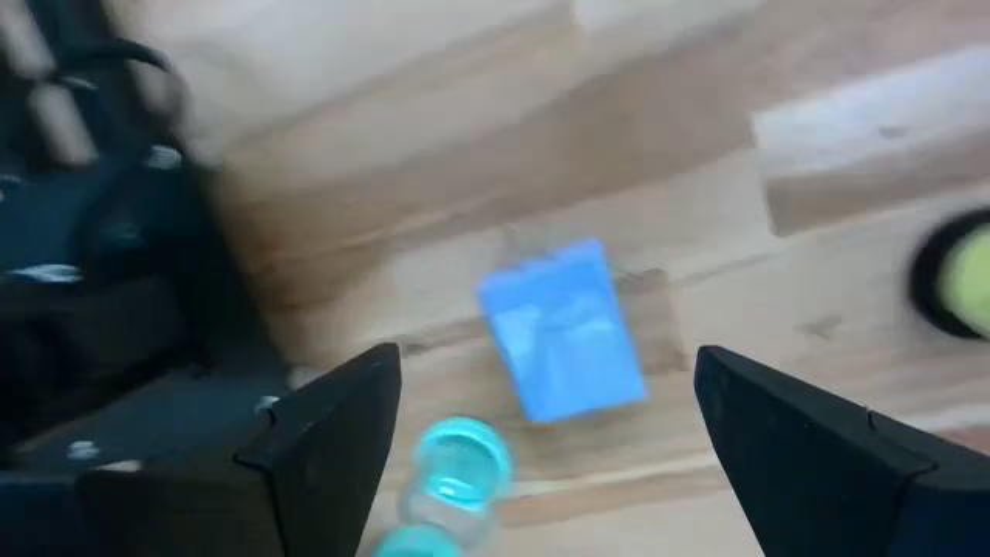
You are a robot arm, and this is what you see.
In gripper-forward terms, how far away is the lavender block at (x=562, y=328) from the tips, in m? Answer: The lavender block at (x=562, y=328): 0.063 meters.
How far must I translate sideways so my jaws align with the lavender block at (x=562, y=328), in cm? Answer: Looks like 1.2 centimeters to the right.
